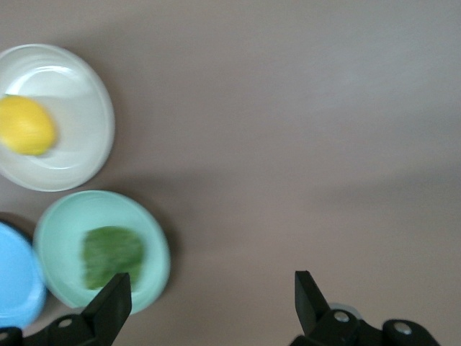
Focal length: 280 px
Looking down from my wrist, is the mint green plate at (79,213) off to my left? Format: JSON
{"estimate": true}
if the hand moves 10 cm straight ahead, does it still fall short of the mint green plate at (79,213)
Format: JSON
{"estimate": true}
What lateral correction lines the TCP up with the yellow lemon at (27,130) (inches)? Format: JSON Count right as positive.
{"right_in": -9.8}
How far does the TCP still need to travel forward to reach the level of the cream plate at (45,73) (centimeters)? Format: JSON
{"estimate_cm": 24.2}
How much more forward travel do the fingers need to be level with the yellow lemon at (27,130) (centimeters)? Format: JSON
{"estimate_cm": 20.4}
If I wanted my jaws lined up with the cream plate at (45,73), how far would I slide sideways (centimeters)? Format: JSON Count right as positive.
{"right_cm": -24.5}
